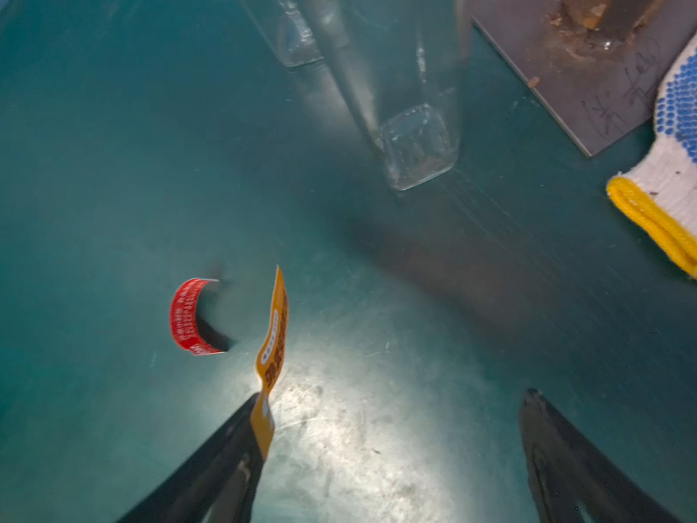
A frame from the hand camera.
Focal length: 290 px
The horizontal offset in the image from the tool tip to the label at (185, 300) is 5.9 in left.
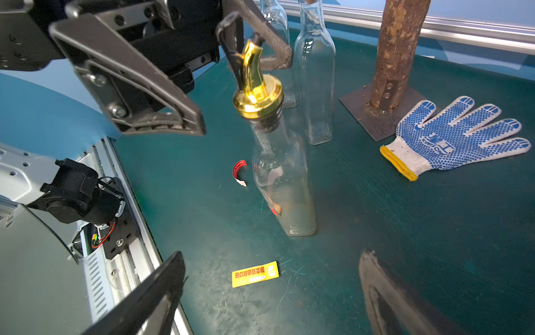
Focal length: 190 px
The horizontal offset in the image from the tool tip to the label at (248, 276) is 1.3 in left.
